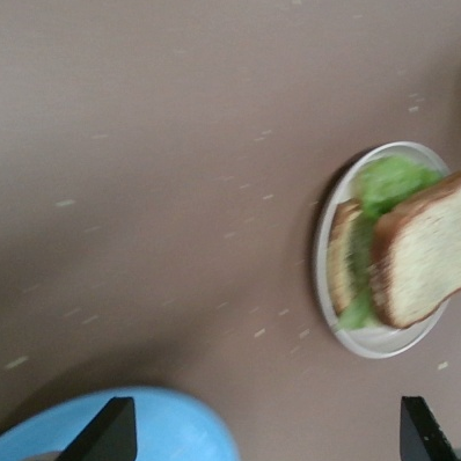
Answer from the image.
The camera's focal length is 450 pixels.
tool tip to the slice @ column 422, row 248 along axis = 207 mm
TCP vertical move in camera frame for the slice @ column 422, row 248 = up
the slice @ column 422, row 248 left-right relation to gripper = right
